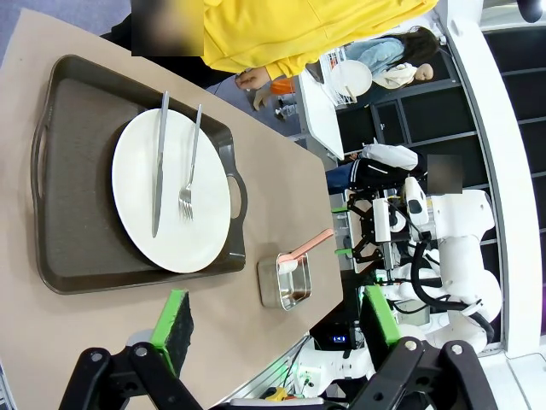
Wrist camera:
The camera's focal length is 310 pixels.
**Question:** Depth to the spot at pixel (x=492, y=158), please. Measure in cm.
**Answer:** 309.0cm

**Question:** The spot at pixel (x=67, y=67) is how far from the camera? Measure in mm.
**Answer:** 303mm

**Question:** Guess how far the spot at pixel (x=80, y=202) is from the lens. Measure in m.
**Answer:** 0.324m

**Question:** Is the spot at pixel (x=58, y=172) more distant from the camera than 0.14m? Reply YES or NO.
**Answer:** YES

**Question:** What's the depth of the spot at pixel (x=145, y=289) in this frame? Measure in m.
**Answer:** 0.392m

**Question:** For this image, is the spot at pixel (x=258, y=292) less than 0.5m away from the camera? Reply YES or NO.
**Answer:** NO

